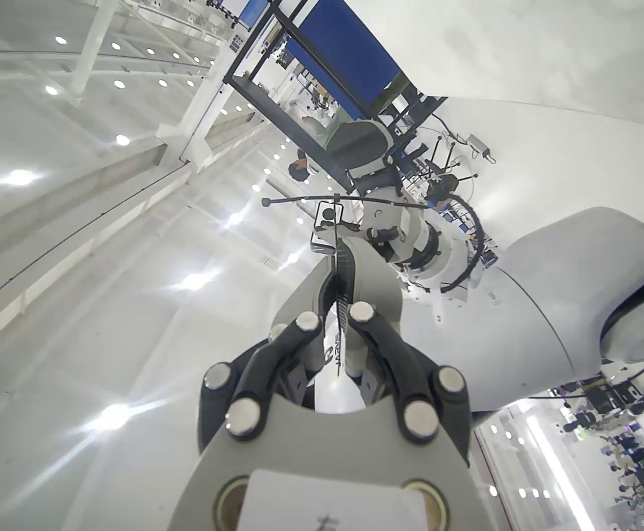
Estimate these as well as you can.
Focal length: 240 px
Camera distance of the point at column 408, row 271? Use feet. Don't use digits. one foot
Measure the point at column 151, row 335 to the thin run seen at column 382, row 202, straight line. Use feet. Don't use digits. twelve feet
Who's closer to the camera, the point at column 432, row 79 or the thin run seen at column 382, row 202? the thin run seen at column 382, row 202
In the actual world, the point at column 197, row 232 is how far from the point at column 554, row 381? Use feet. Don't use digits. fourteen feet
2 feet — is the point at column 554, row 381 closer than that to the camera? Yes or no? yes
How far is the point at column 151, row 335 from where the picture was taken? Use feet. Don't use digits. nine feet
Which object lies further away from the lens, the point at column 197, row 232 or the point at column 215, row 21? the point at column 215, row 21
